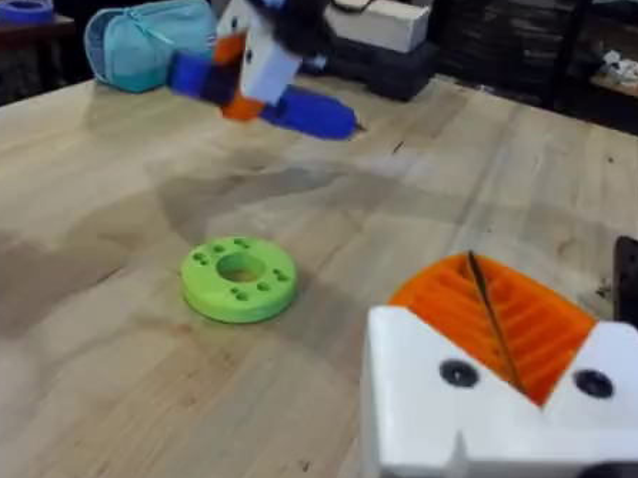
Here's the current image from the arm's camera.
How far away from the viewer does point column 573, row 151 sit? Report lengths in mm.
approximately 740mm

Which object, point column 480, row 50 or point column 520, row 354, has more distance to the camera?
point column 480, row 50

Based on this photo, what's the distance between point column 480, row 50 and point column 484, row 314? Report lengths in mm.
approximately 1713mm

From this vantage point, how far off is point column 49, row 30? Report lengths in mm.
approximately 1198mm

